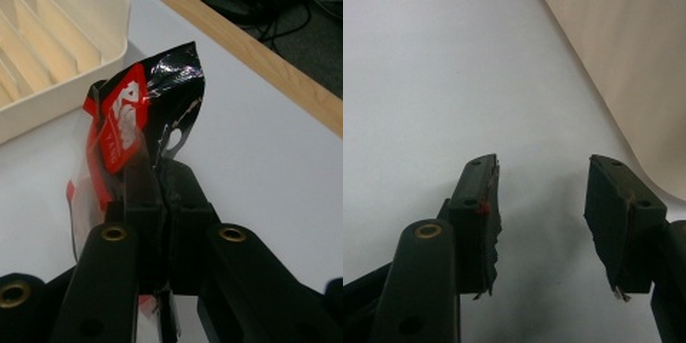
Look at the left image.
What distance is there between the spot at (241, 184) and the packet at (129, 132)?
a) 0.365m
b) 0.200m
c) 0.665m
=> b
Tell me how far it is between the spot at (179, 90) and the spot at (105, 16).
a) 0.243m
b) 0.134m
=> a
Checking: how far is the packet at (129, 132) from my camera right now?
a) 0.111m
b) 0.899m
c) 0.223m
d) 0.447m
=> a
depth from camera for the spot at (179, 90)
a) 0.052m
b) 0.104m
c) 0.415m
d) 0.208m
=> b
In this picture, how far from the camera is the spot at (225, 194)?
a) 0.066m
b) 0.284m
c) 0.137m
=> b
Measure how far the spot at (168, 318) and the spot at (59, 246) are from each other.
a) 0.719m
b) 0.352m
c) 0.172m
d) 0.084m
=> c
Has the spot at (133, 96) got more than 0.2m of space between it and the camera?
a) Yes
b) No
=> b
